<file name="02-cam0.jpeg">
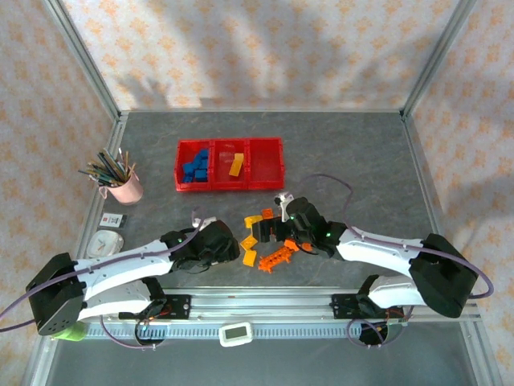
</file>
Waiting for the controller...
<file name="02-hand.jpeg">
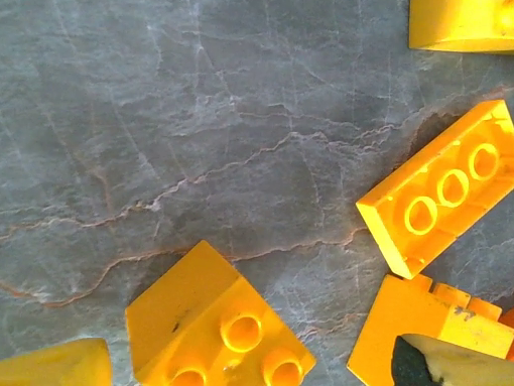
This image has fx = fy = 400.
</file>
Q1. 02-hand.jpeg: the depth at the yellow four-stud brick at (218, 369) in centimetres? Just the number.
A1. 8.5

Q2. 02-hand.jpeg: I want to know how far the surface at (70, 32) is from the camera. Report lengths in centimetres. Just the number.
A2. 10.3

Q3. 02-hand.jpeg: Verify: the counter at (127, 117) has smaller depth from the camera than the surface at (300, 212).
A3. Yep

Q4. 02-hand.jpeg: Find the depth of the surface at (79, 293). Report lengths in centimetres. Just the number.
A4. 11.0

